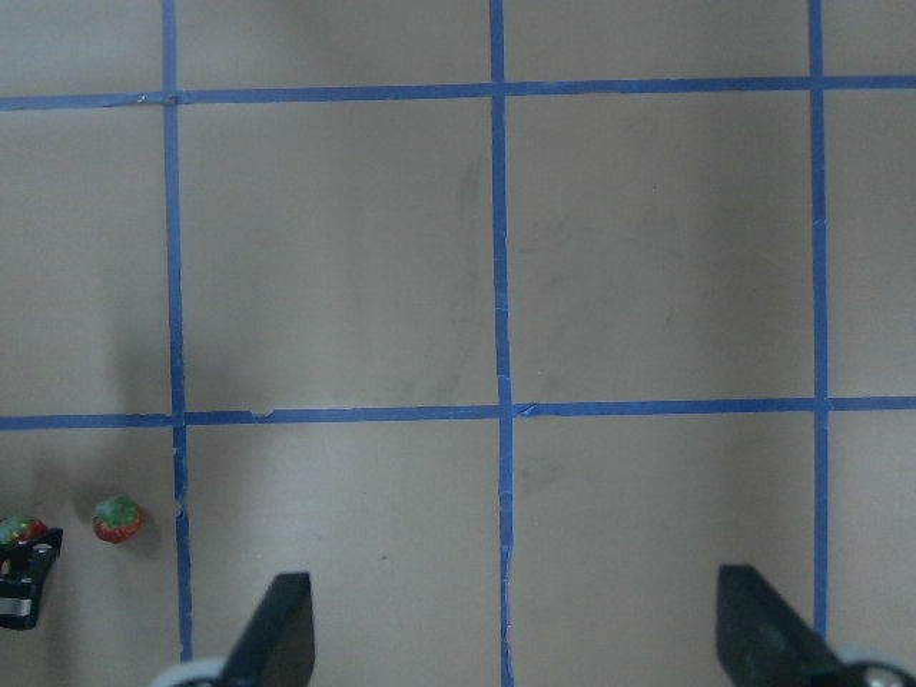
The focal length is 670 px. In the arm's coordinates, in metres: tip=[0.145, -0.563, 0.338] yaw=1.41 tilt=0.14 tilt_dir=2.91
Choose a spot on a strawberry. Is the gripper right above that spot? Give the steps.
Strawberry: pixel (116, 518)
Going straight down, the gripper lands at: (477, 437)
Gap right in the image: about -0.258 m
Gap up in the image: about -0.049 m
Image right, in the arm's axes = (cos(yaw), sin(yaw)) = (cos(1.41), sin(1.41)) = (0.160, 0.987)
Image up, in the arm's axes = (-sin(yaw), cos(yaw)) = (-0.987, 0.160)
Move = gap right * image right + gap up * image up = -0.258 * (0.160, 0.987) + (-0.049) * (-0.987, 0.160) = (0.007, -0.262) m
Goal = tip + move = (0.145, -0.563) + (0.007, -0.262) = (0.152, -0.825) m
Length of the move = sqrt(0.007^2 + (-0.262)^2) = 0.262 m
Lined up (within 0.02 m)? 0.262 >= 0.02, so no
